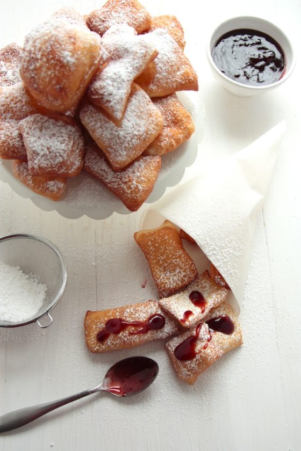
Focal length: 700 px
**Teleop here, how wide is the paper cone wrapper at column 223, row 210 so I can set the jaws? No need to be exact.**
around 8 cm

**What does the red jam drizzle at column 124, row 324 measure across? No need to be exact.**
around 1 cm

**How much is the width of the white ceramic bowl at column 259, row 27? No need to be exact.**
around 7 cm

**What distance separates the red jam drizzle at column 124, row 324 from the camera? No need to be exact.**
around 57 cm

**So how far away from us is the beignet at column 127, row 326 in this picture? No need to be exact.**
around 56 cm

